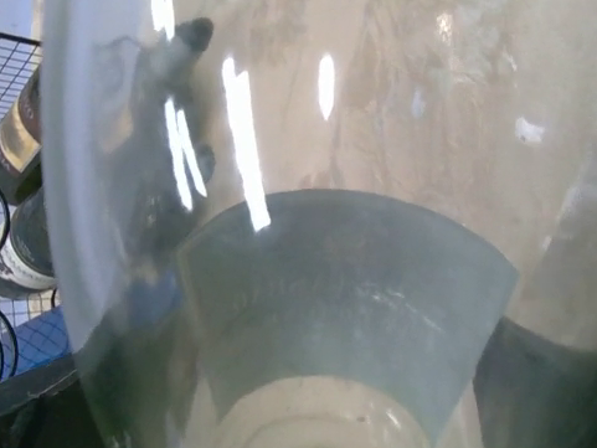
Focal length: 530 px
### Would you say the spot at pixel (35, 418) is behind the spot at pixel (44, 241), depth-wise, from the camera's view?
No.

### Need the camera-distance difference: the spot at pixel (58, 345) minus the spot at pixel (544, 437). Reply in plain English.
The gap is 35 centimeters.

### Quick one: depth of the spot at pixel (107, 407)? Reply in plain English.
Roughly 11 centimeters.

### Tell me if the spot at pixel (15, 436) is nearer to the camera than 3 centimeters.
No.

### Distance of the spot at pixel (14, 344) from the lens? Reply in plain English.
50 centimeters, roughly.

